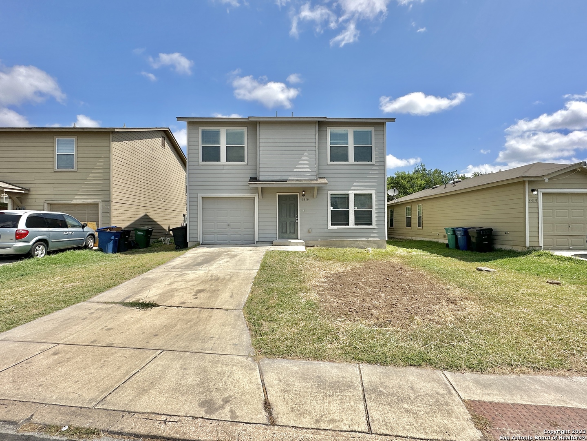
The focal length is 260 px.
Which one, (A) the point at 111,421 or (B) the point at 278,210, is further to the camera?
(B) the point at 278,210

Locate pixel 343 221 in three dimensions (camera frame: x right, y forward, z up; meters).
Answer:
(2.12, 11.15, -0.06)

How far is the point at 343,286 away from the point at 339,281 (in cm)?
29

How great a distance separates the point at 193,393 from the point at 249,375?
0.52m

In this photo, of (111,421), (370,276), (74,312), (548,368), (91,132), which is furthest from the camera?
(91,132)

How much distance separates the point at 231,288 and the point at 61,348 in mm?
2633

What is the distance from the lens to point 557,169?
9234 millimetres

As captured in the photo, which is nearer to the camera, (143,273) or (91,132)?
(143,273)

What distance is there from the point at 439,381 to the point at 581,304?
12.5 ft

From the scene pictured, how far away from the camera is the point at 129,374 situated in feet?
8.39

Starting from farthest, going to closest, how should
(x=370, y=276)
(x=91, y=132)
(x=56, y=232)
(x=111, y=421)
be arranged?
(x=91, y=132) > (x=56, y=232) > (x=370, y=276) > (x=111, y=421)

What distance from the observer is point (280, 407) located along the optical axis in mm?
2152

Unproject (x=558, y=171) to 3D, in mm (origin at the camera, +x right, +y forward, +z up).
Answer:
(9296, 9203, 1710)

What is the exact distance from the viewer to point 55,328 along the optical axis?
3533 millimetres

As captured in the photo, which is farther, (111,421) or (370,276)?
(370,276)

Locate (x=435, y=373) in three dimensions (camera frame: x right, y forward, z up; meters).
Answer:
(1.41, 2.61, -1.52)

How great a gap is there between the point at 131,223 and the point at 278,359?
12706mm

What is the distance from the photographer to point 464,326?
3.55m

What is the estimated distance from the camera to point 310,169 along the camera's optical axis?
10.9m

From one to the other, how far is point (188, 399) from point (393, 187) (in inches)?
1604

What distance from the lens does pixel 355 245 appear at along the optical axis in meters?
11.0

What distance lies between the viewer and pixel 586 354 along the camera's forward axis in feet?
9.55

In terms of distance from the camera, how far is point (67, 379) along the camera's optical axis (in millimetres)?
2486
